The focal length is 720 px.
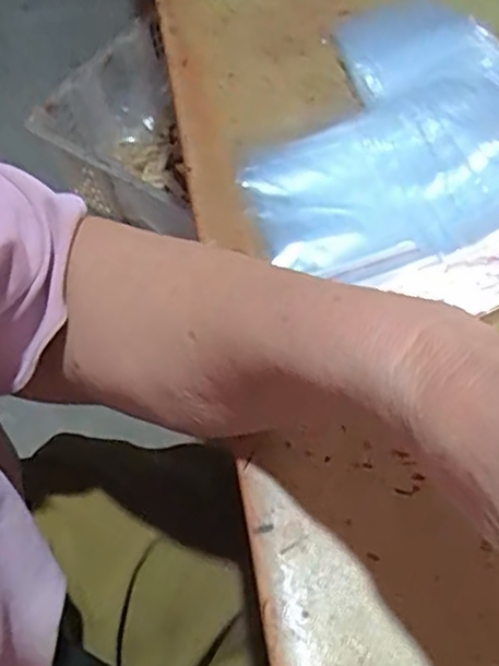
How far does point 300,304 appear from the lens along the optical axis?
260mm

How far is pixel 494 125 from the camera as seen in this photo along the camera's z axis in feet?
1.353

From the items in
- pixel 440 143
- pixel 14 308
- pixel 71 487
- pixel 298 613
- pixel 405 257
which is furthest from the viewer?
pixel 71 487

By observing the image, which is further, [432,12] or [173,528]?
[432,12]

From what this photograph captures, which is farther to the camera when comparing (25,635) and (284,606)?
(25,635)

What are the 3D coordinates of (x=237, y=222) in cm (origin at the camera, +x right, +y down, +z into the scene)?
(-0.6, -6.0, 39.3)

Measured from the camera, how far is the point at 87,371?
1.099 ft

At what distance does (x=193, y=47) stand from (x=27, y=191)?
18.4cm

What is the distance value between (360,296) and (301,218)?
15.7cm

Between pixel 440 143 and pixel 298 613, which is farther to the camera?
pixel 440 143

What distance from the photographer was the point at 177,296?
0.301 metres

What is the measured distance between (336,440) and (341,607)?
0.075 metres

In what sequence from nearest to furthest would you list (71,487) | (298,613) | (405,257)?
(298,613) < (405,257) < (71,487)

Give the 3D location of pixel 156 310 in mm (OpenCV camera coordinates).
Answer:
(-39, -9, 303)

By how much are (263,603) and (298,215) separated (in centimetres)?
20.6

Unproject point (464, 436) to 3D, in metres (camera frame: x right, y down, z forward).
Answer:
(0.058, 0.028, 0.189)

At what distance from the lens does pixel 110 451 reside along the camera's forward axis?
19.78 inches

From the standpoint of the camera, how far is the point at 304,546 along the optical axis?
0.976 ft

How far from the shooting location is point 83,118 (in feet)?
3.558

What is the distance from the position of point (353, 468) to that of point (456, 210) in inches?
6.14

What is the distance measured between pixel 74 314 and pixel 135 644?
0.241 meters

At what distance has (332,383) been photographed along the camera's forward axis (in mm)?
233

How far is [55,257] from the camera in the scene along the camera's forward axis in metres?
0.339
